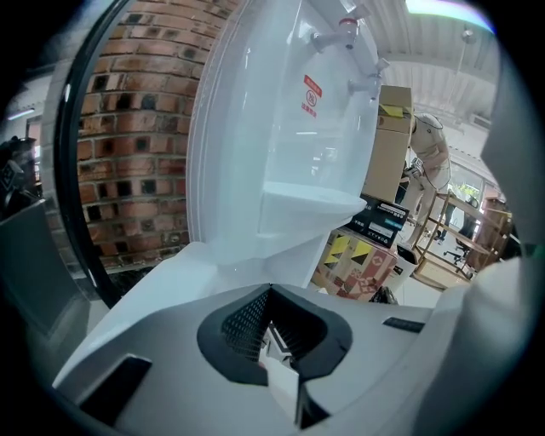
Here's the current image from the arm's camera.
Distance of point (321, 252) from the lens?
33.6 centimeters
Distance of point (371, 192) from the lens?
33.8 centimeters
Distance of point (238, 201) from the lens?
7.6 centimeters
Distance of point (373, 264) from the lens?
35.3 centimeters
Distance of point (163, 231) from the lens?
34.1 centimeters
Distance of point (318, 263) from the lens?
50.9 centimeters
